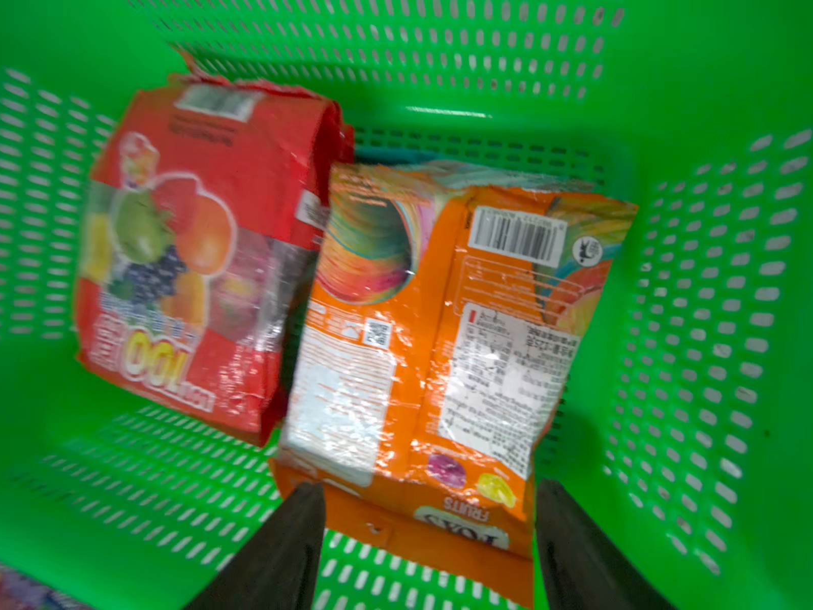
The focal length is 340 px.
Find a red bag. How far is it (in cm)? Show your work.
Pixel: (208, 210)
Edges: (158, 402), (243, 83)
Span in the image = √((243 - 158)² + (402 - 83)²) = 330 px
Actual span ≈ 15.9 cm
Distance from the camera = focal length × actual span / span in the image = 340 × 15.9 / 330 = 16.4 cm
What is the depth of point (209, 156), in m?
0.16
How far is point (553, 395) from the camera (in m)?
0.15
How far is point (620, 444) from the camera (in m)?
0.16
